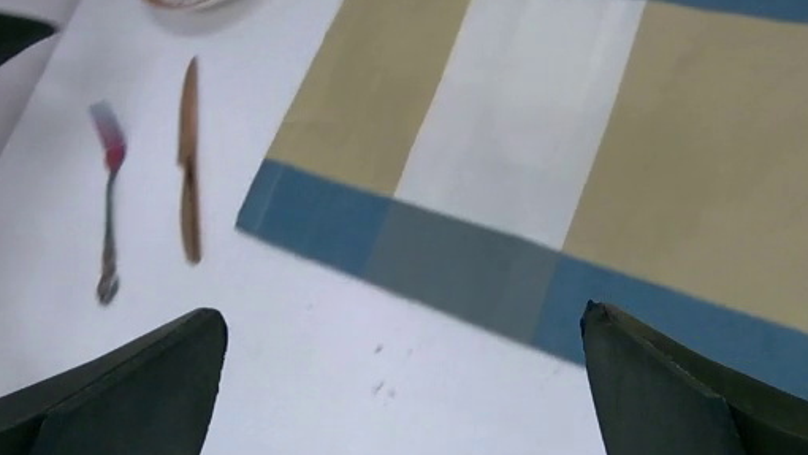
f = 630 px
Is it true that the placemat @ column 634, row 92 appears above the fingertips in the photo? yes
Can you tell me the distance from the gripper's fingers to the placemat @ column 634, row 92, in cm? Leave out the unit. 34.3
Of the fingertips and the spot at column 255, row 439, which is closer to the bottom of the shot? the spot at column 255, row 439
